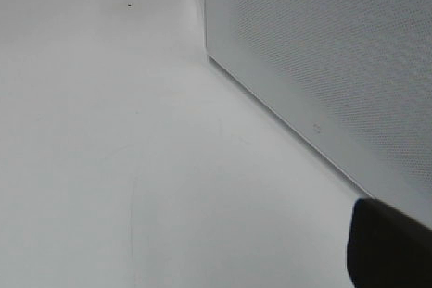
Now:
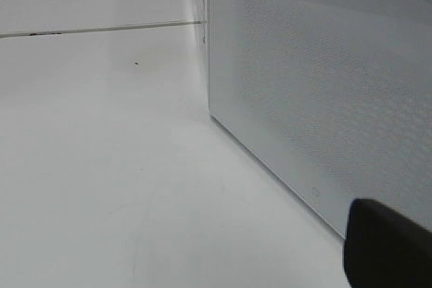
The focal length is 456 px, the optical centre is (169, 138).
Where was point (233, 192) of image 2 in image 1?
[232, 134]
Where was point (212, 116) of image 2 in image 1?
[210, 57]
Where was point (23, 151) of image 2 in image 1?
[15, 98]
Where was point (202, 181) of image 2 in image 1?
[201, 124]
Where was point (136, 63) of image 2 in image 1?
[130, 5]
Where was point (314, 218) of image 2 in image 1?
[316, 157]
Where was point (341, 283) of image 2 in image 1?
[343, 221]
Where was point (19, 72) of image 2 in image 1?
[7, 17]
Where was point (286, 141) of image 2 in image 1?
[288, 78]
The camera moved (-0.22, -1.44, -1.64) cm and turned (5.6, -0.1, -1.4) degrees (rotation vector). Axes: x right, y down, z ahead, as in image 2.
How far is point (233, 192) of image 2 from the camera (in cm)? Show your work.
In image 1: (232, 134)
Lens distortion: small
Without the rotation = (232, 134) rotated by (-5.6, 0.1, 1.4) degrees = (233, 180)
Parallax in y = 180 - 192 = -12 px
Pixels from centre = 180 - 138 = 42 px
Depth = (focal length * move down - pixels from centre * move ahead) / parallax = (456 * (-1.44) - 42 * (-1.64)) / (-12) = (-656.64 - (-68.88)) / (-12) = -587.76 / (-12) = 49.0 cm
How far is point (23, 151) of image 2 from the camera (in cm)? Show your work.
In image 1: (15, 98)
Lens distortion: small
Without the rotation = (15, 98) rotated by (-5.6, 0.1, 1.4) degrees = (17, 139)
Parallax in y = 139 - 151 = -12 px
Pixels from centre = 139 - 138 = 1 px
Depth = (focal length * move down - pixels from centre * move ahead) / parallax = (456 * (-1.44) - 1 * (-1.64)) / (-12) = (-656.64 - (-1.64)) / (-12) = -655 / (-12) = 54.6 cm
